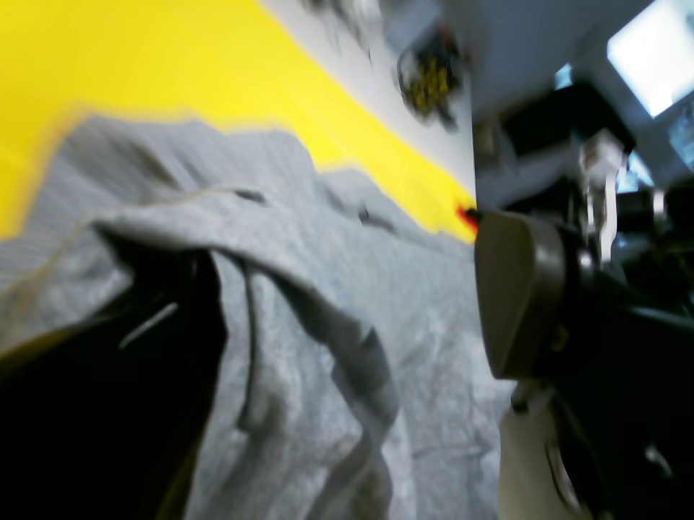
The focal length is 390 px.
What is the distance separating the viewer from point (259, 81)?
0.473 meters

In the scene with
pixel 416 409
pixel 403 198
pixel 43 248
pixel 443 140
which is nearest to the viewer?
pixel 43 248

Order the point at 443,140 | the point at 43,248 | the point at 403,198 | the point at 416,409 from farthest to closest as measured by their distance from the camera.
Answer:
the point at 443,140 > the point at 403,198 > the point at 416,409 > the point at 43,248

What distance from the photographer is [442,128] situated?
862mm

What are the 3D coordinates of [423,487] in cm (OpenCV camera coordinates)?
(5.8, 17.3, 29.1)

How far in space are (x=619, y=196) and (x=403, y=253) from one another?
0.773 ft

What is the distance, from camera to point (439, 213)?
23.77 inches

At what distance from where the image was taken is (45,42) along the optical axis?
0.293 meters

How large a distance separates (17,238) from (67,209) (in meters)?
0.031

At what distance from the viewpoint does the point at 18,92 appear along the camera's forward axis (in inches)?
10.39

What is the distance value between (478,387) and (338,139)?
0.354 metres

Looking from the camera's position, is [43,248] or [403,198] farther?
[403,198]

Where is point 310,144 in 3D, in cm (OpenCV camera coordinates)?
(-4.3, -13.9, 48.0)

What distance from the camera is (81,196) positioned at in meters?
0.256

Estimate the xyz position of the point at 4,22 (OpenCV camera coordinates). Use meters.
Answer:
(-0.230, -0.161, 0.279)

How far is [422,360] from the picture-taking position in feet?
1.158

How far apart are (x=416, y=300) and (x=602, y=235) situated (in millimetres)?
204

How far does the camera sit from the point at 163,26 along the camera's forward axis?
1.282 feet

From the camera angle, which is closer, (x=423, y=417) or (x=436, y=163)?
(x=423, y=417)

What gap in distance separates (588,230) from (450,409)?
237 mm

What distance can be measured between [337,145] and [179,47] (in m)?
0.204

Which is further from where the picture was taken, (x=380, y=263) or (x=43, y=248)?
(x=380, y=263)

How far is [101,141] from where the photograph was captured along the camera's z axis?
0.272 metres
